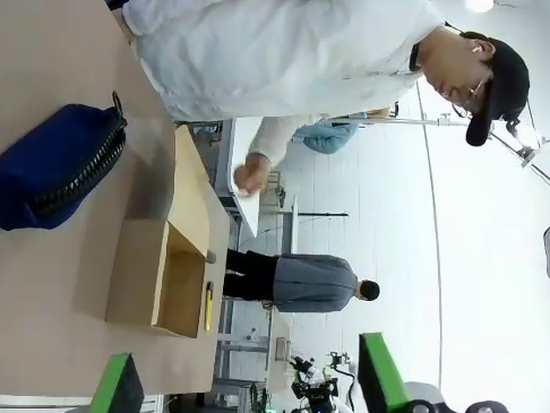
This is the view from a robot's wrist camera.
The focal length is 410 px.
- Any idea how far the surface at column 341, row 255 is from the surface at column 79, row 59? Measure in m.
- Approximately 4.3m
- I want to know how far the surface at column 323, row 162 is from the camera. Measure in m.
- Approximately 5.2m
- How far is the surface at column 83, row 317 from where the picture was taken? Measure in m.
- Approximately 0.5m
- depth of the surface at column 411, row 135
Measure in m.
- Approximately 5.2m
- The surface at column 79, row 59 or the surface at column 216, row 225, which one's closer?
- The surface at column 79, row 59
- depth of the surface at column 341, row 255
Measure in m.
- Approximately 4.6m
